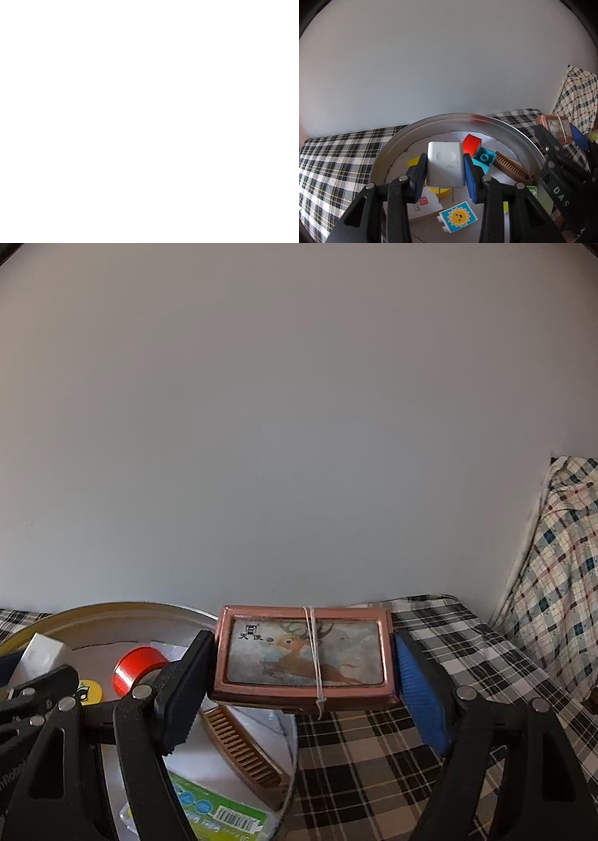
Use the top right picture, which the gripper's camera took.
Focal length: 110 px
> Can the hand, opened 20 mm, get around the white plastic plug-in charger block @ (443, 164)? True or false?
false
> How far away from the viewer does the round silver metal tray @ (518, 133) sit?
about 184 mm
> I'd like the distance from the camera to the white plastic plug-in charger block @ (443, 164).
about 103 mm
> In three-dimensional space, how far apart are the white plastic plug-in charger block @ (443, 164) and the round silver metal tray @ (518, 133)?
about 161 mm
